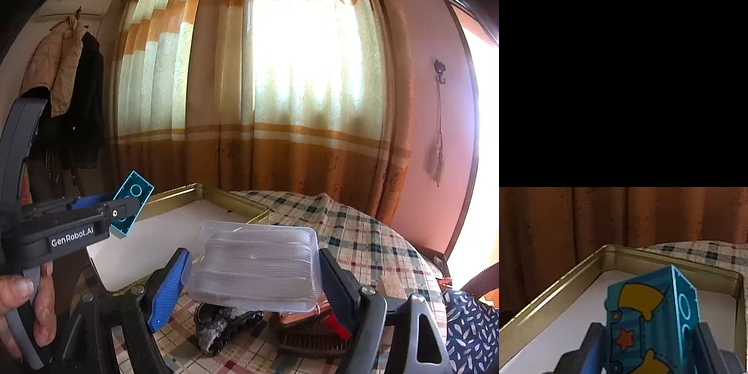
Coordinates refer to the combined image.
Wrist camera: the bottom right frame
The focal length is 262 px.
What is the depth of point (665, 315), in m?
0.11
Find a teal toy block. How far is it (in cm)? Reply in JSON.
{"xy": [651, 343], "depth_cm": 10.6}
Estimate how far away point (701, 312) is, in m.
0.31
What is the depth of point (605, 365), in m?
0.11
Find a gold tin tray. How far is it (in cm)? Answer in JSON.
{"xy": [515, 326], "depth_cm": 20.9}
